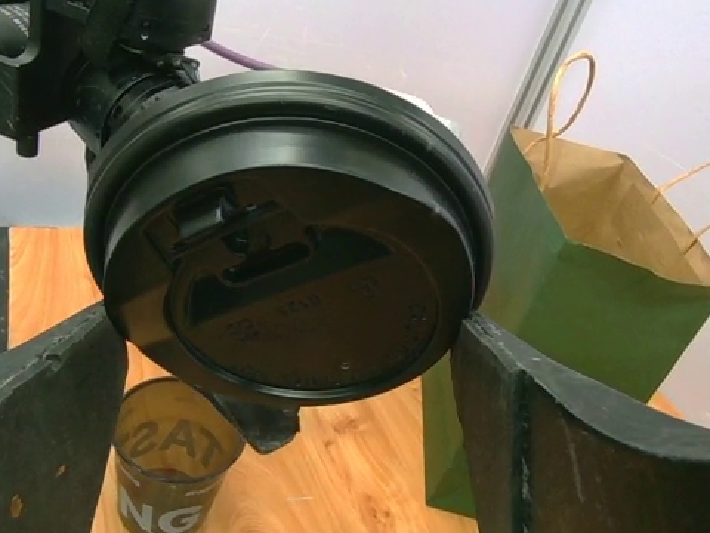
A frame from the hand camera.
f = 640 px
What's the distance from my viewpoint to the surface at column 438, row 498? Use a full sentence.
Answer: The distance between the lens and the surface at column 438, row 498 is 540 millimetres.
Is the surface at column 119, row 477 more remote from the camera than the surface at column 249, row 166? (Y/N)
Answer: Y.
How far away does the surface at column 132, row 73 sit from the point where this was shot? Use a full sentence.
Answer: The distance between the lens and the surface at column 132, row 73 is 261 millimetres.
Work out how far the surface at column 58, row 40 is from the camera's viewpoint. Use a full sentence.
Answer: From the viewpoint of this photo, the surface at column 58, row 40 is 264 millimetres away.
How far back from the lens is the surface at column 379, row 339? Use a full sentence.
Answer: The surface at column 379, row 339 lies at roughly 140 millimetres from the camera.
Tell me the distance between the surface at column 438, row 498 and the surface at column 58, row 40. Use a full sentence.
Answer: From the surface at column 438, row 498 to the surface at column 58, row 40 it is 446 millimetres.
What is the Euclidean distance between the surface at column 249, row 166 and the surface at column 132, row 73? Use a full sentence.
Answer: The segment joining the surface at column 249, row 166 and the surface at column 132, row 73 has a length of 183 millimetres.
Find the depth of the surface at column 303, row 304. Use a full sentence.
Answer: From where the picture was taken, the surface at column 303, row 304 is about 132 millimetres away.
